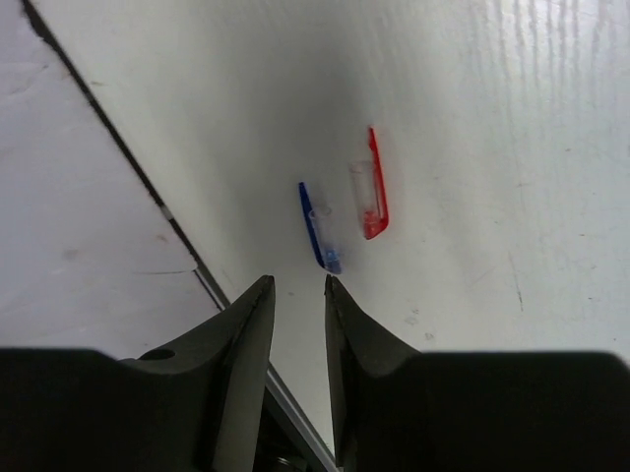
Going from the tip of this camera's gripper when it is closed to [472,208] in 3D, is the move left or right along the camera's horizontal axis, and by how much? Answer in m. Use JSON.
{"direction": "right", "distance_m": 0.076}

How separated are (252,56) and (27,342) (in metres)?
0.304

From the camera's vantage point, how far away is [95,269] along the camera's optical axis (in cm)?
24.1

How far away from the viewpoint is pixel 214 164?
184 mm

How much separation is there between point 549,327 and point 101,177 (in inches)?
9.62

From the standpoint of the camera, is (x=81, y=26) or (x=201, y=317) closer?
(x=81, y=26)

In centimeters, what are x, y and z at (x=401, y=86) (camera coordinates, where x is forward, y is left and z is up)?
(14.8, -3.3, 6.0)

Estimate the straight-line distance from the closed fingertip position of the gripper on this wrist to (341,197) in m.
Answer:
0.051

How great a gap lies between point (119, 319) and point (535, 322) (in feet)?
0.846

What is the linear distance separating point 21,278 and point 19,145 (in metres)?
0.111

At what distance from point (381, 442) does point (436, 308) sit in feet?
0.536

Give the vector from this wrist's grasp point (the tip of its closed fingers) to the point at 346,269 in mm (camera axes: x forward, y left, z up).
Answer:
(53, -23, 2)

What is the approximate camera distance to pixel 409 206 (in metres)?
0.175

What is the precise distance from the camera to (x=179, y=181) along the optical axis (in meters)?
0.193

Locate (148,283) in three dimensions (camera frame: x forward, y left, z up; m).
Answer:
(0.238, 0.104, -0.026)

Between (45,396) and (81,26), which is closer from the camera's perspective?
(45,396)

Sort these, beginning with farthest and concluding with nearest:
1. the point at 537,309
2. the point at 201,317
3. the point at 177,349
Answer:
the point at 201,317
the point at 537,309
the point at 177,349

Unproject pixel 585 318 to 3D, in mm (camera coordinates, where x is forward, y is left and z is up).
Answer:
(188, -133, -38)

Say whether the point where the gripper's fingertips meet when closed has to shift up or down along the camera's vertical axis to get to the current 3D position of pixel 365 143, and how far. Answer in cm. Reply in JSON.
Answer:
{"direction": "up", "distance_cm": 5.8}

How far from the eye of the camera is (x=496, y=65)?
0.138m

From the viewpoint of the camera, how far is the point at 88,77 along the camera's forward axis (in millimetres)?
172

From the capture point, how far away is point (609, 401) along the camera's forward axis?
32mm

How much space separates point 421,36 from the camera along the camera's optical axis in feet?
0.451

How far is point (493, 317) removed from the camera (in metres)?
0.200

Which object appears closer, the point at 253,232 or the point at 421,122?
the point at 421,122

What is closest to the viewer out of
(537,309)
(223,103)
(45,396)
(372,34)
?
(45,396)

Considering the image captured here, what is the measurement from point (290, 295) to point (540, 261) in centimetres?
12.8
